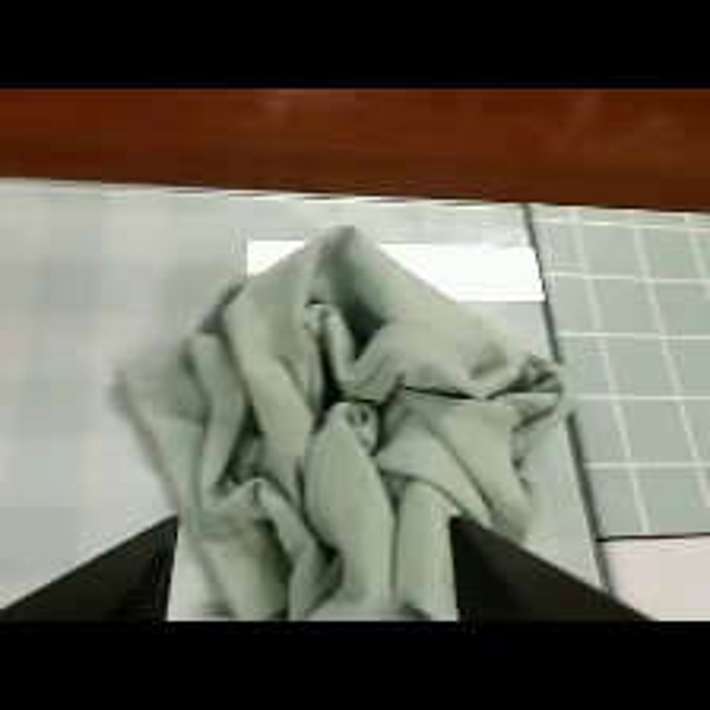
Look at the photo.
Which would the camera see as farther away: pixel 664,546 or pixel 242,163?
pixel 242,163
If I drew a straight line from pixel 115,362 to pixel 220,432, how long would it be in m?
about 0.091 metres
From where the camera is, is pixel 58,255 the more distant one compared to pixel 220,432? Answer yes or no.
yes
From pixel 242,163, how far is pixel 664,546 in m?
about 0.370 metres
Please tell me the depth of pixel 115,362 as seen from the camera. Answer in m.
about 0.439 metres
